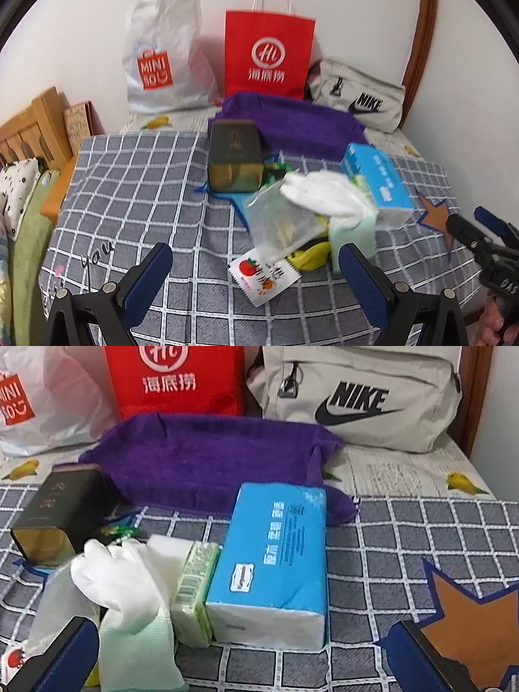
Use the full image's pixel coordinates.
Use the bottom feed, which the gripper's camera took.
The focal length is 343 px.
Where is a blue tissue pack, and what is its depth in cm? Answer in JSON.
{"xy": [274, 562], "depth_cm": 26.2}
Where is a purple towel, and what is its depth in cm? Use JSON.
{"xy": [213, 462], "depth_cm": 49.0}
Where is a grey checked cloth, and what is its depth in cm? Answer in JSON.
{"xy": [391, 545], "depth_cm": 34.4}
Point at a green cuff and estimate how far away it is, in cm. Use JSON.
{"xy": [139, 659], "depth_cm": 22.1}
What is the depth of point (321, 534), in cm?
28.8
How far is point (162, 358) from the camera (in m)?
0.51
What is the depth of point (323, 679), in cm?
23.9
